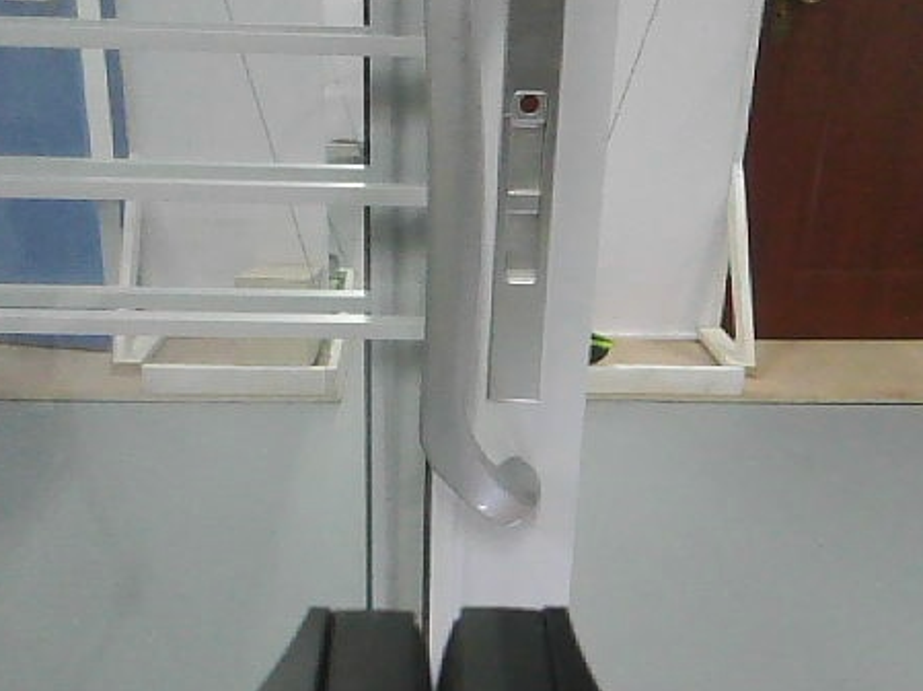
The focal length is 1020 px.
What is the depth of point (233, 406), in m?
0.53
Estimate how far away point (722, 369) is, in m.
2.82
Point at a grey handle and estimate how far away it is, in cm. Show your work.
Location: (502, 490)
Endpoints: (425, 20), (487, 517)
Apparent span = sqrt((487 - 425)^2 + (517 - 20)^2) = 501 px
Physical span: about 23.0 cm
Depth = focal length * physical span / apparent span = 1020 * 23.0 / 501 = 46.8 cm
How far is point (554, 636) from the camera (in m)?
0.10
